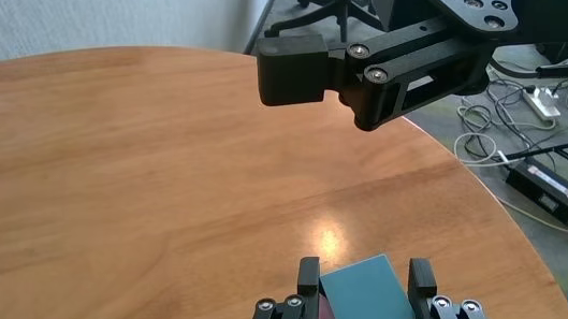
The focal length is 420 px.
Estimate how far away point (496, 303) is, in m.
0.271
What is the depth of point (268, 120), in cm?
36.3
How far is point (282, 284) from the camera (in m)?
0.264
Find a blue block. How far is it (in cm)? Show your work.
Location: (366, 295)
Edge pixels: (334, 318), (405, 294)
Size in pixels = sqrt((405 - 334)^2 + (318 - 294)^2) = 75 px
Physical size ≈ 3.0 cm
Depth = focal length * physical size / size in pixels = 420 * 3.0 / 75 = 16.8 cm
